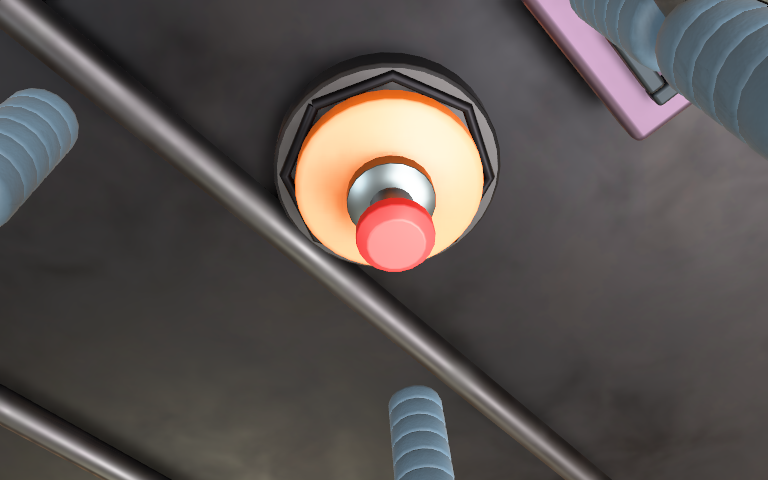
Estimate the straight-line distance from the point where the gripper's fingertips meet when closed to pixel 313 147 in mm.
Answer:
168

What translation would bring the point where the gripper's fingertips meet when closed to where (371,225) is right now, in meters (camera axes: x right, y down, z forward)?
(0.002, 0.005, 0.130)

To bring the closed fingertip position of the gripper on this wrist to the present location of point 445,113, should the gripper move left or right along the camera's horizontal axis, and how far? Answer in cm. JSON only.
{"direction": "right", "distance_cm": 3.6}

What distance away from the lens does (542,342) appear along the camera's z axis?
0.45 metres

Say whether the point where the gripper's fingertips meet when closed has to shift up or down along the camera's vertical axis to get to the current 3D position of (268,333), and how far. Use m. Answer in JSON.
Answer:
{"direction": "down", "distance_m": 0.071}

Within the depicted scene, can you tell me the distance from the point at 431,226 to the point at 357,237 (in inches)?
1.31

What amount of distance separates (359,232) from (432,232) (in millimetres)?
32

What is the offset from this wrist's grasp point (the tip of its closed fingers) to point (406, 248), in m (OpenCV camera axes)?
(0.017, 0.015, 0.136)

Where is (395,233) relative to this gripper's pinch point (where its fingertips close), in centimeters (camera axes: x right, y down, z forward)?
(1.2, 0.8, 13.1)

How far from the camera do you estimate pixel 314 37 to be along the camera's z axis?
1.103 feet

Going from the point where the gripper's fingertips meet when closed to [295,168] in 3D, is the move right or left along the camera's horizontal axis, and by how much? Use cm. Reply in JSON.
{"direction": "left", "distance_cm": 3.9}

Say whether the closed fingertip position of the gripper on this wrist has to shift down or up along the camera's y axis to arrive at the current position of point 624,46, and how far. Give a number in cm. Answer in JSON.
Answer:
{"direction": "up", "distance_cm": 2.2}

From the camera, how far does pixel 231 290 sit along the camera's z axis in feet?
1.36

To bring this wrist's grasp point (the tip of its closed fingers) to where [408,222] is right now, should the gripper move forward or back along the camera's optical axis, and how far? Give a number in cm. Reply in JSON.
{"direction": "forward", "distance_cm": 12.9}

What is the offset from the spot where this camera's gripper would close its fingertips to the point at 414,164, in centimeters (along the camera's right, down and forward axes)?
(2.2, -2.5, 16.0)

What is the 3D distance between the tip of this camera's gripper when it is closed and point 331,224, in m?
0.18

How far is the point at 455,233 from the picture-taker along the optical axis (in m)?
0.36

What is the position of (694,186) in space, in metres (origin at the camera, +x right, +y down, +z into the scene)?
(0.179, -0.031, 0.392)

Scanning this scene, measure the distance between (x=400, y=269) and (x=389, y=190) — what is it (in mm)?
39

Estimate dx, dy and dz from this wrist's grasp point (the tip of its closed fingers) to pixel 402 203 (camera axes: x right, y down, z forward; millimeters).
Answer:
(15, -5, 130)
